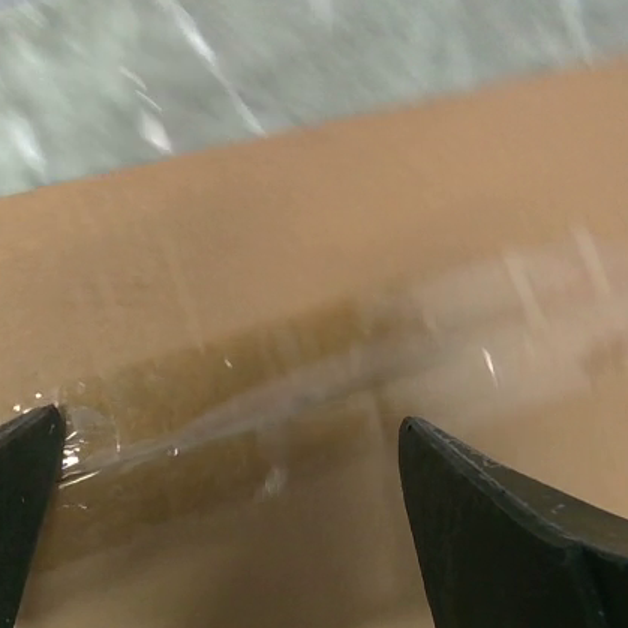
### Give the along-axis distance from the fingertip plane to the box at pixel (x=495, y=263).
approx. 5.1 cm

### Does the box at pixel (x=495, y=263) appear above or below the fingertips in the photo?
above

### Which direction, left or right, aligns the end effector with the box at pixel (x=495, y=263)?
right

